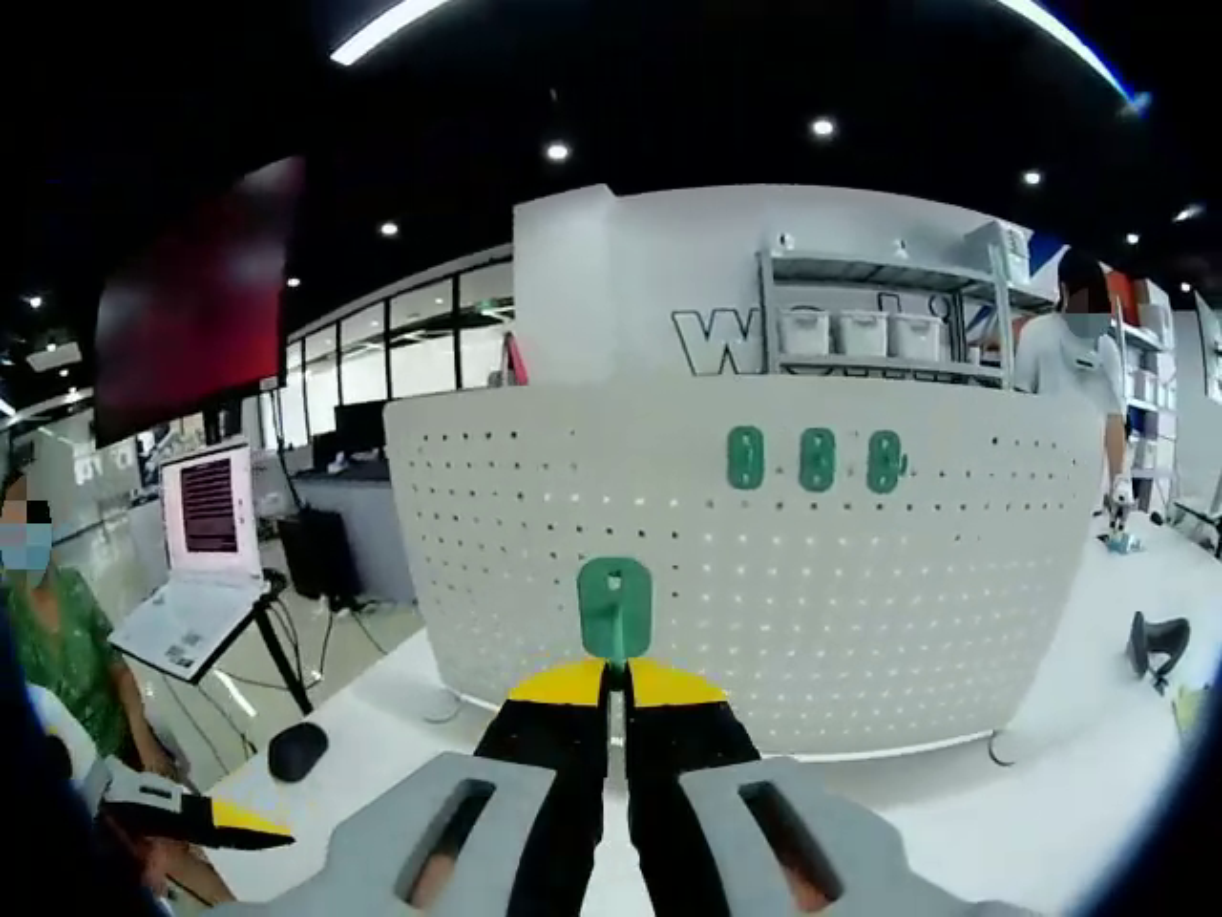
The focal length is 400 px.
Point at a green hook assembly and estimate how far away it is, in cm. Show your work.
Position in the image: (611, 608)
Endpoints: (579, 612), (652, 612)
Size in pixels = 652 - 579 = 73 px
Actual size ≈ 2.5 cm
Distance = focal length * actual size / size in pixels = 400 * 2.5 / 73 = 13.7 cm
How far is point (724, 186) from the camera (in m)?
2.229
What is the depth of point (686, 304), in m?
2.483
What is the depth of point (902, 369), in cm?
210.8
